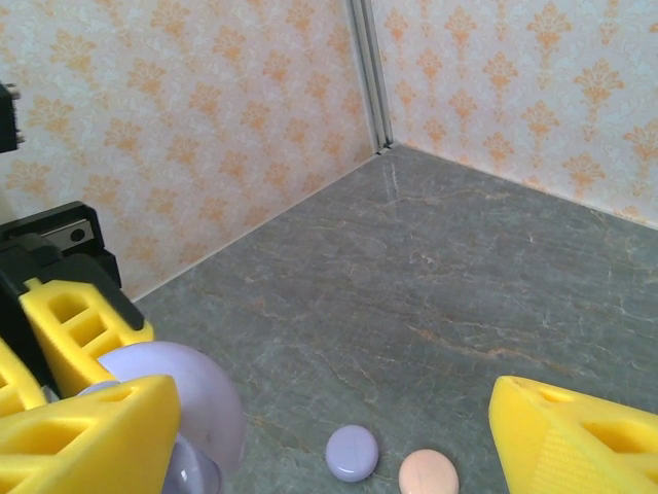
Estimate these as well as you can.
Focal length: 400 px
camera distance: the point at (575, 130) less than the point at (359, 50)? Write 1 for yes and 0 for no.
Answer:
1
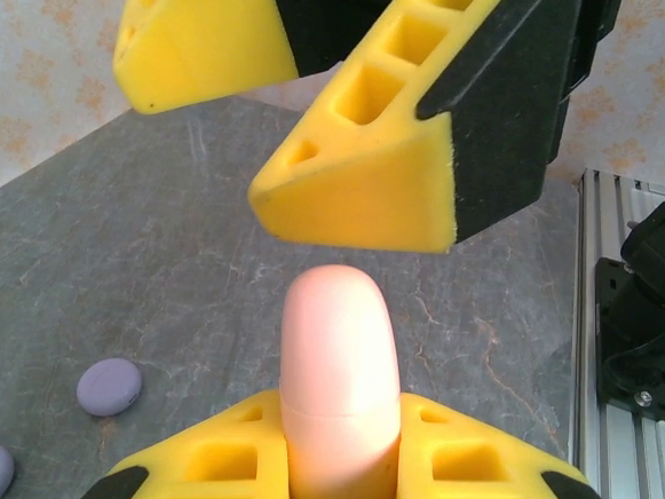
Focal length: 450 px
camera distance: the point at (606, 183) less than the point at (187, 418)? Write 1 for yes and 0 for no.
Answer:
0
